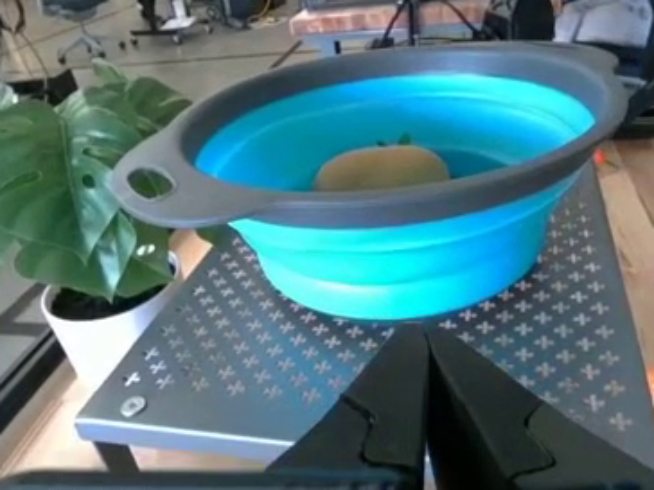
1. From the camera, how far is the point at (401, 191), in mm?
183 mm.
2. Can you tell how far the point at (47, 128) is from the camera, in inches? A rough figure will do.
12 in.
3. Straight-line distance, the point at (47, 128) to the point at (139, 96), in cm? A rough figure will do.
6 cm.
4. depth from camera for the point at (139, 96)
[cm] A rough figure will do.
35 cm.
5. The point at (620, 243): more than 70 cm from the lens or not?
Nope.
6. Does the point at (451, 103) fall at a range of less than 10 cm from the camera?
Nope.
